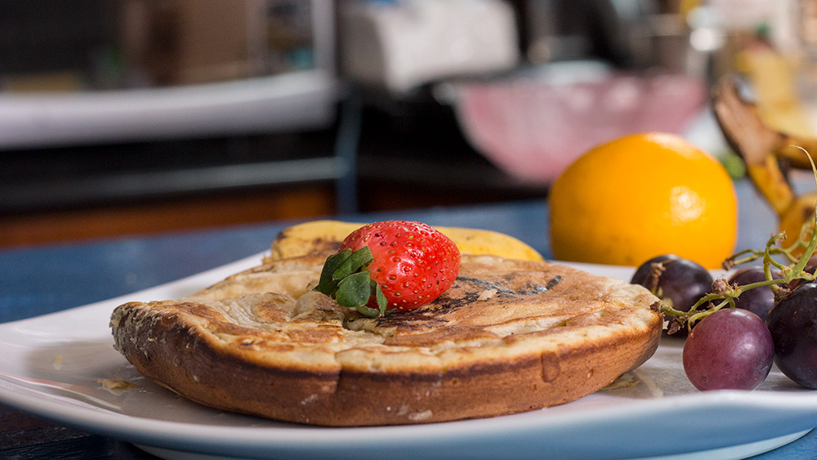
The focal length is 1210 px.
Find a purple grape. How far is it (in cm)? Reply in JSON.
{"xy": [729, 351], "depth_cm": 29.3}
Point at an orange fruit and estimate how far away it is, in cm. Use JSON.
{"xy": [644, 204], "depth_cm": 44.3}
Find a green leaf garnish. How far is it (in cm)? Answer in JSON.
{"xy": [352, 281], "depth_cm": 30.1}
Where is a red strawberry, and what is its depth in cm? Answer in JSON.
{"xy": [390, 266], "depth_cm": 30.6}
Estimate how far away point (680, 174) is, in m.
0.44
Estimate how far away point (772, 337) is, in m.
0.30
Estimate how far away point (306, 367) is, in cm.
27.3
